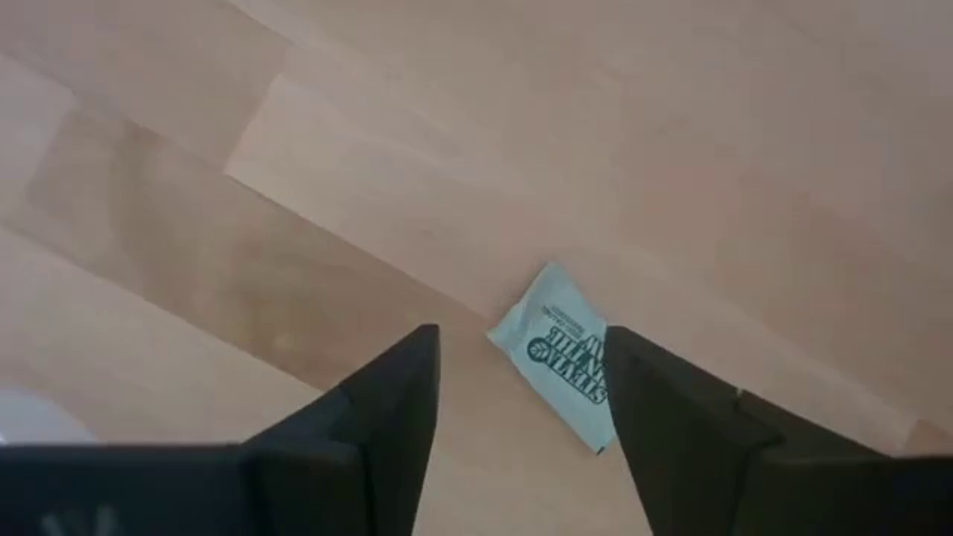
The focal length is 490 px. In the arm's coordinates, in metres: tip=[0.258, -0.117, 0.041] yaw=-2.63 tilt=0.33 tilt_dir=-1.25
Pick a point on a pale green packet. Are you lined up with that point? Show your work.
Pale green packet: at (547, 334)
Where the gripper would land: (498, 316)
Offset right in the image: about 0.017 m
Offset up in the image: about -0.006 m
Image right, in the arm's axes = (cos(yaw), sin(yaw)) = (cos(-2.63), sin(-2.63)) = (-0.872, -0.490)
Image up, in the arm's axes = (-sin(yaw), cos(yaw)) = (0.490, -0.872)
Move = offset right * image right + offset up * image up = 0.017 * (-0.872, -0.490) + (-0.006) * (0.490, -0.872) = (-0.018, -0.003) m
Target = tip + move = (0.258, -0.117) + (-0.018, -0.003) = (0.240, -0.120) m
Distance to move = sqrt((-0.018)^2 + (-0.003)^2) = 0.018 m
Lined up (within 0.02 m)? 0.018 < 0.02, so yes
